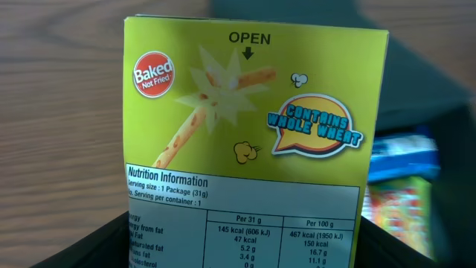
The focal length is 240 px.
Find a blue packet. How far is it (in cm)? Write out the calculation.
Location: (404, 157)
Opposite edges: (401, 133), (404, 177)
Size in pixels = sqrt((404 - 401)**2 + (177 - 133)**2) = 44 px
Real size ~ 4.0 cm
Distance from the camera = focal length * real size / size in pixels = 240 * 4.0 / 44 = 21.8 cm
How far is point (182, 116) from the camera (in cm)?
7.5
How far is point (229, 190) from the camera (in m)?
0.075
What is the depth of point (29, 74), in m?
0.259
